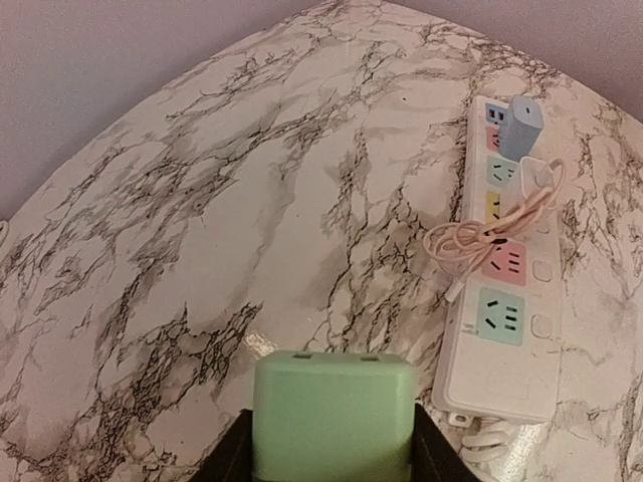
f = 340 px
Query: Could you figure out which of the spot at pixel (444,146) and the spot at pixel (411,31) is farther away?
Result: the spot at pixel (411,31)
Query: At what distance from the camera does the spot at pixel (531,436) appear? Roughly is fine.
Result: 7 inches
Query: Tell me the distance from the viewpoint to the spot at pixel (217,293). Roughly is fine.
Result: 9 inches
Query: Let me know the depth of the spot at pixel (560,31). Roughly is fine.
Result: 15 inches
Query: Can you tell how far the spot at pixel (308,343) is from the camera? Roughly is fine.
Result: 9 inches
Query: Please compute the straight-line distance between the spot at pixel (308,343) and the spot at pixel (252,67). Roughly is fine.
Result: 14 inches
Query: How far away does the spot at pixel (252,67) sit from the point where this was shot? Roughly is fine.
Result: 15 inches
